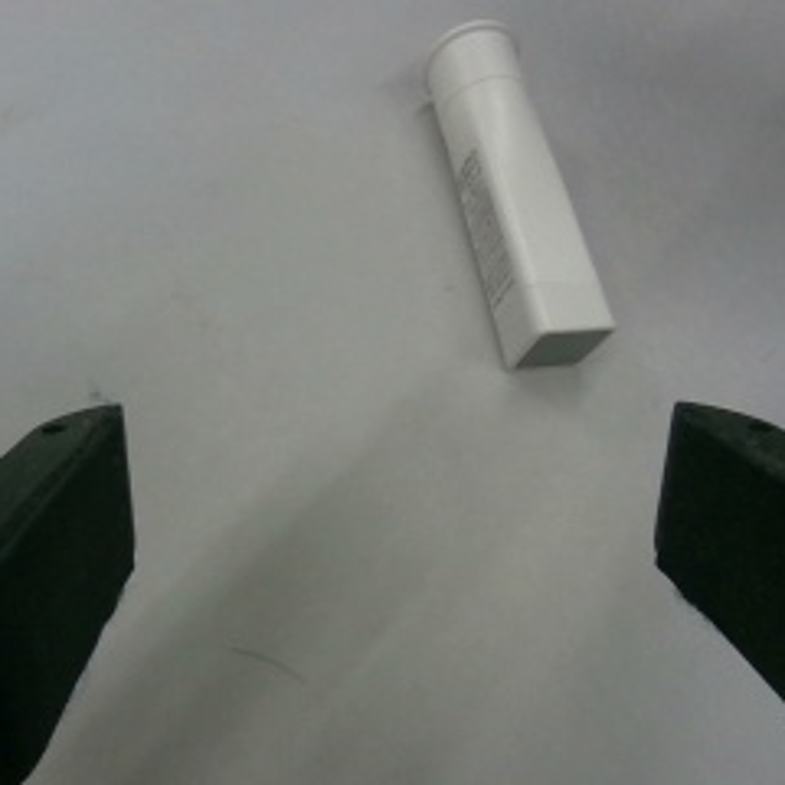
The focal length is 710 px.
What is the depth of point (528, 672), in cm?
13.8
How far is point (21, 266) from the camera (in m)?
0.160
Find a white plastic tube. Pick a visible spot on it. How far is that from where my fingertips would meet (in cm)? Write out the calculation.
Where the fingertips would meet: at (400, 440), depth: about 11.4 cm
White plastic tube: at (541, 279), depth: about 15.5 cm
Forward = object depth - fingertip depth = 15.5 - 11.4 = 4.1 cm
Right of the fingertips: about 3.4 cm
Down from the fingertips: about -3.2 cm
Total distance = sqrt(forward^2 + right^2 + down^2) = sqrt(4.1^2 + 3.4^2 + (-3.2)^2) = 6.2 cm
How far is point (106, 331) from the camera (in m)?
0.156
